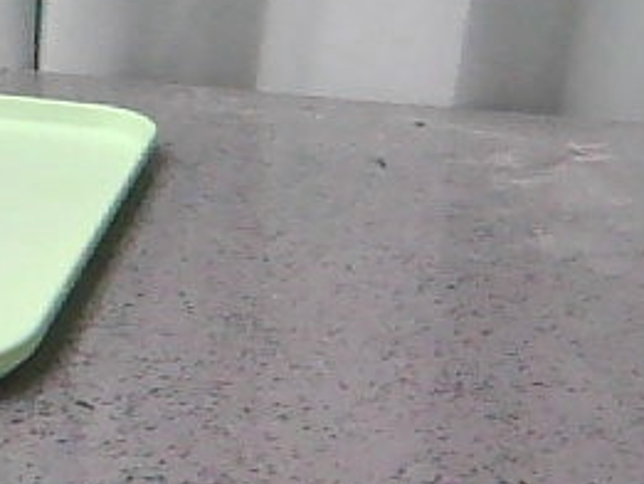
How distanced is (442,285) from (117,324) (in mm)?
118

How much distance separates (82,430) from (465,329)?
0.445ft

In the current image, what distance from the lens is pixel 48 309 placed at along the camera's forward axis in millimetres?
350

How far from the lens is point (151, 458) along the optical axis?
1.000ft

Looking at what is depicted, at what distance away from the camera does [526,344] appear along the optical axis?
0.386 metres

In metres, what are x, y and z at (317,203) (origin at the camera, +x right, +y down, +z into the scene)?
(-0.002, -0.015, 0.494)

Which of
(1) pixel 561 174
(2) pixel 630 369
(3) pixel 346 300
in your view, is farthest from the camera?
(1) pixel 561 174

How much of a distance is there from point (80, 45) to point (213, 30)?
72 millimetres

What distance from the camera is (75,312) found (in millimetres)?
380

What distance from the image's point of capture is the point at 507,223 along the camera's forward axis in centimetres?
49.1

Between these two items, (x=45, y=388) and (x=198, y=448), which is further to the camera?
(x=45, y=388)

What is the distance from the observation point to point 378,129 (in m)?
0.603

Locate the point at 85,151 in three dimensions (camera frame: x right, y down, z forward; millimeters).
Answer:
(-102, -39, 523)

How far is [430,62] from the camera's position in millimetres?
650

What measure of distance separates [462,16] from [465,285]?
24.9 cm

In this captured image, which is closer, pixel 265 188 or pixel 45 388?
pixel 45 388

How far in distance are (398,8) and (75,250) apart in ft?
0.981

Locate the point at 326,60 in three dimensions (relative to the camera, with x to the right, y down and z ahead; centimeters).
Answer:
(0.3, -9.7, 65.6)

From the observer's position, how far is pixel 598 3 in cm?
63.9

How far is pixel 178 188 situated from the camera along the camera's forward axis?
1.628 feet

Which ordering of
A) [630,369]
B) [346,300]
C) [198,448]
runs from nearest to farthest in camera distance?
[198,448], [630,369], [346,300]

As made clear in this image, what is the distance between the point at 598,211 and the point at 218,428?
0.248 metres
